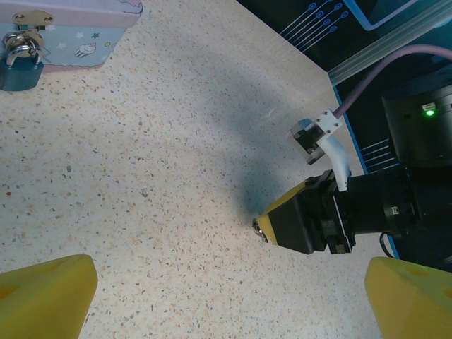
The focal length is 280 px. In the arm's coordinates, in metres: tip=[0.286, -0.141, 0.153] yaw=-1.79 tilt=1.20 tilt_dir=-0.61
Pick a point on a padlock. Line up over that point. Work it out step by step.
Padlock: at (19, 63)
Spot straight below the gripper: (78, 302)
Gap right in the picture ≈ -0.089 m
Gap up in the picture ≈ 0.136 m
Picture right, in the arm's axes = (cos(yaw), sin(yaw)) = (cos(-1.79), sin(-1.79)) = (-0.217, -0.976)
Picture up, in the arm's axes = (-sin(yaw), cos(yaw)) = (0.976, -0.217)
Move = gap right × picture right + gap up × picture up = -0.089 × (-0.217, -0.976) + 0.136 × (0.976, -0.217) = (0.152, 0.057) m
New position = tip + move = (0.286, -0.141) + (0.152, 0.057) = (0.438, -0.084) m
Length of the move = √(0.152² + 0.057²) = 0.162 m
Lined up to begin with (within 0.02 m)? 0.162 ≥ 0.02, so no
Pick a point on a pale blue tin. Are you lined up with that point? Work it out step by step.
Pale blue tin: at (78, 24)
Spot straight below the gripper: (78, 302)
Gap right in the picture ≈ -0.069 m
Gap up in the picture ≈ 0.163 m
Picture right, in the arm's axes = (cos(yaw), sin(yaw)) = (cos(-1.79), sin(-1.79)) = (-0.217, -0.976)
Picture up, in the arm's axes = (-sin(yaw), cos(yaw)) = (0.976, -0.217)
Move = gap right × picture right + gap up × picture up = -0.069 × (-0.217, -0.976) + 0.163 × (0.976, -0.217) = (0.174, 0.032) m
New position = tip + move = (0.286, -0.141) + (0.174, 0.032) = (0.460, -0.109) m
Length of the move = √(0.174² + 0.032²) = 0.177 m
Lined up (within 0.02 m)? 0.177 ≥ 0.02, so no
